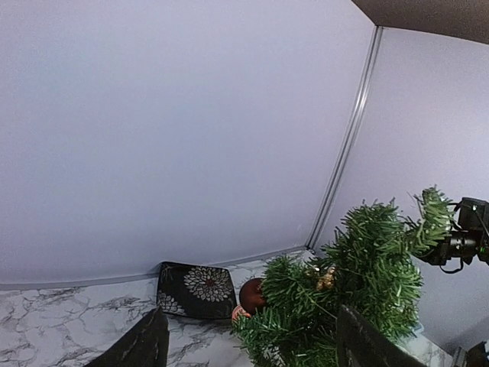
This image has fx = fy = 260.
> If we only count the gripper's forward direction, how far is the tree at (359,284) from the fingertips (millimetres)? Number only.
101
> To get my fingers lined up with the tree at (359,284), which way and how far do I move sideways (millimetres)? Number only. Count left as positive.
-105
